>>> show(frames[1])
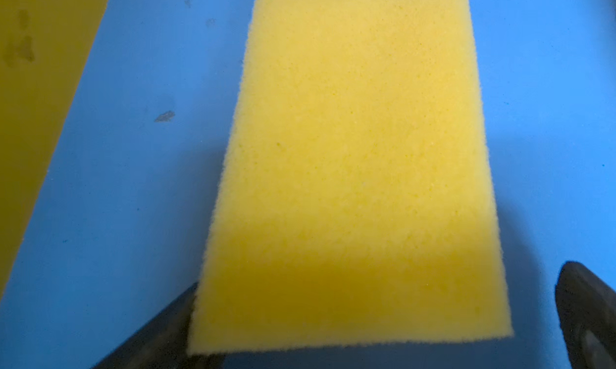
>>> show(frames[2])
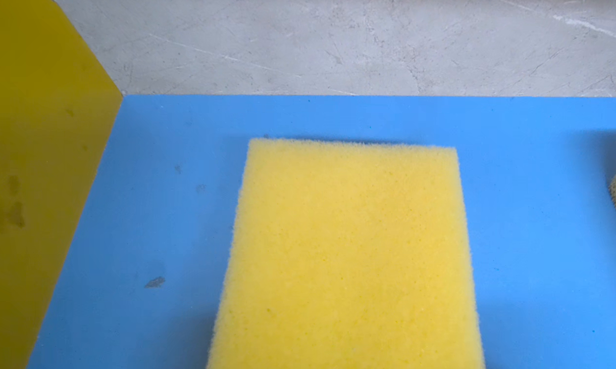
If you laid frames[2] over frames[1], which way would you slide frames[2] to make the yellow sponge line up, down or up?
up

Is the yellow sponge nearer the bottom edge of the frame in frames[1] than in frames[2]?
no

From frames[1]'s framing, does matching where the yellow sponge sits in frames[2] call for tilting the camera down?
no

